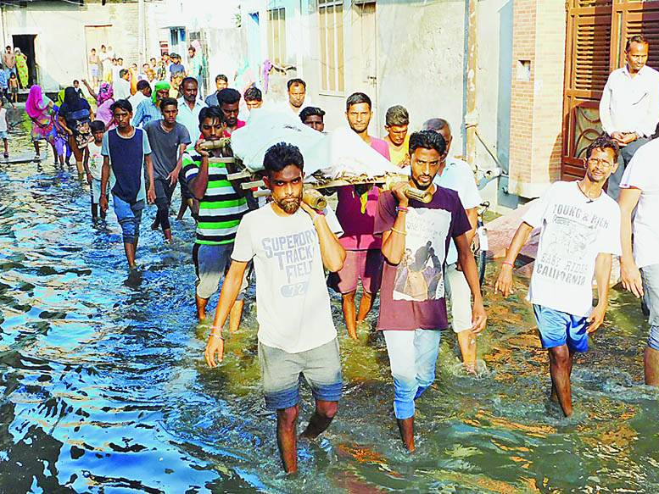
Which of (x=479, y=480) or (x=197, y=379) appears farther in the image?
(x=197, y=379)

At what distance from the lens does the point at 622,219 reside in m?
5.66

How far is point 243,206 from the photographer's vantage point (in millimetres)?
7537

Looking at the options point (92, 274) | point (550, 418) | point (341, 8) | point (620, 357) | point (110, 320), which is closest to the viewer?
point (550, 418)

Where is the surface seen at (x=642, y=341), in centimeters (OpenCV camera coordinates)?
(256, 78, 713)

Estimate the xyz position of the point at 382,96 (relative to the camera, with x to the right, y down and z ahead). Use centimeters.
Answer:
(100, -286, 1647)

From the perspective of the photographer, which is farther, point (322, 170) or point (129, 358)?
point (129, 358)

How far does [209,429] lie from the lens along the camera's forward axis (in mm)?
5744

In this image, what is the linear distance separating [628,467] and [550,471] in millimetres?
459

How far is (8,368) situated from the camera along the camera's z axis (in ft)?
22.5

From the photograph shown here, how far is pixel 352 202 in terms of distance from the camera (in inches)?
278

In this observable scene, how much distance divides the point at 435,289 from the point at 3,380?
3510 millimetres

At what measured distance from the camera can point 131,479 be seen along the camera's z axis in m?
5.13

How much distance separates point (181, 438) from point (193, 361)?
1418 mm

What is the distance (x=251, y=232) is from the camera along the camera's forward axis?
472 centimetres

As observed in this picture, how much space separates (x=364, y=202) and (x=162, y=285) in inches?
124

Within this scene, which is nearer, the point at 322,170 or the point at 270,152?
the point at 270,152

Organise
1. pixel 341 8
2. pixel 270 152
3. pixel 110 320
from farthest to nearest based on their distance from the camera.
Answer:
pixel 341 8 > pixel 110 320 > pixel 270 152

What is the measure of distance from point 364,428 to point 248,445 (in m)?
0.78

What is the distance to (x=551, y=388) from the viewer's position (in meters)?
5.94

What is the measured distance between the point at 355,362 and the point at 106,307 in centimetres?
293

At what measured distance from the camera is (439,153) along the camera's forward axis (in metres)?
4.91

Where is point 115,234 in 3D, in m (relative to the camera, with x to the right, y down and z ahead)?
(-2.93, -0.17, 11.92)
